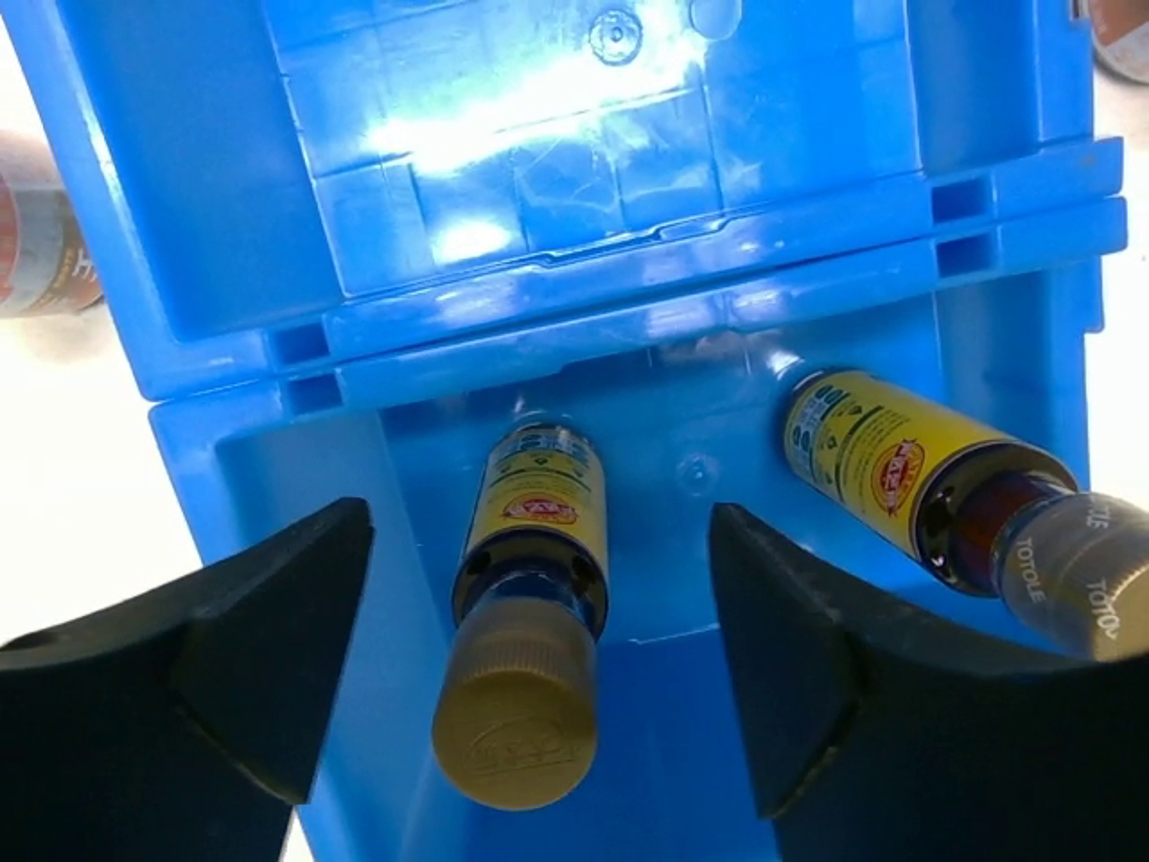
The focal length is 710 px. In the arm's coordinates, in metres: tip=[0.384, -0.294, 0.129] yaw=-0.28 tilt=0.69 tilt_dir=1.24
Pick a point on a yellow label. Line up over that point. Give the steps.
Yellow label: at (868, 440)
Going straight down, the gripper lands at: (537, 455)
Gap right in the picture ≈ 0.090 m
Gap up in the picture ≈ 0.007 m
Picture right, in the arm's axes = (cos(yaw), sin(yaw)) = (cos(-0.28), sin(-0.28)) = (0.961, -0.276)
Picture up, in the arm's axes = (-sin(yaw), cos(yaw)) = (0.276, 0.961)
Move = gap right × picture right + gap up × picture up = 0.090 × (0.961, -0.276) + 0.007 × (0.276, 0.961) = (0.088, -0.018) m
New position = tip + move = (0.384, -0.294) + (0.088, -0.018) = (0.472, -0.312) m
Length of the move = √(0.088² + (-0.018)²) = 0.090 m
Lined up already (within 0.02 m)? 0.090 ≥ 0.02, so no
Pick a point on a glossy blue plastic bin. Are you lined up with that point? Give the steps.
Glossy blue plastic bin: at (313, 184)
Going straight down, the gripper lands at: (537, 455)
Gap right in the picture ≈ -0.075 m
Gap up in the picture ≈ 0.084 m
Picture right, in the arm's axes = (cos(yaw), sin(yaw)) = (cos(-0.28), sin(-0.28)) = (0.961, -0.276)
Picture up, in the arm's axes = (-sin(yaw), cos(yaw)) = (0.276, 0.961)
Move = gap right × picture right + gap up × picture up = -0.075 × (0.961, -0.276) + 0.084 × (0.276, 0.961) = (-0.049, 0.101) m
New position = tip + move = (0.384, -0.294) + (-0.049, 0.101) = (0.335, -0.193) m
Length of the move = √((-0.049)² + 0.101²) = 0.112 m
Lined up (within 0.02 m)? 0.112 ≥ 0.02, so no
